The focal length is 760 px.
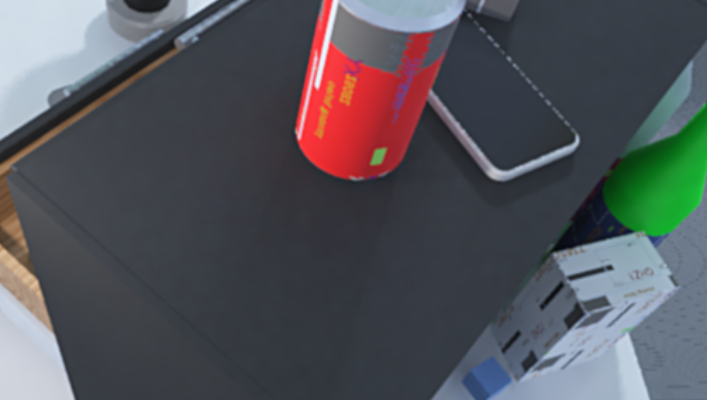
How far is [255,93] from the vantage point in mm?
460

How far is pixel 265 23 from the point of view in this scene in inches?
19.53

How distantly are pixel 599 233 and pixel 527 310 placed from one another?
105mm

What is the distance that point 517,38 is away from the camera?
534mm

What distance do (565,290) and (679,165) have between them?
14.5cm

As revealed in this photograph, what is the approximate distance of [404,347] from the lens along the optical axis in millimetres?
383

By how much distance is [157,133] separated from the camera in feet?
1.405

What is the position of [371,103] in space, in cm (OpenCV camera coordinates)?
(0.9, -4.8, 37.8)

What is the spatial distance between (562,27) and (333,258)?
26.5 cm

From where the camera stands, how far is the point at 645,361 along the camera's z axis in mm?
1672

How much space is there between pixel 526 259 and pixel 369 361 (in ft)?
0.369

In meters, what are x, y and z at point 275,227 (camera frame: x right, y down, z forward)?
(-0.042, 0.015, 0.408)

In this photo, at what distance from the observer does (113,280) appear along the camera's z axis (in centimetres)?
38.1

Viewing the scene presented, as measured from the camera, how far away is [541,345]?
724 millimetres

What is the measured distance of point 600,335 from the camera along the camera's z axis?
735 mm

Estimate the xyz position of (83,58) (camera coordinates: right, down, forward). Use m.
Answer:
(-0.333, -0.175, 0.911)
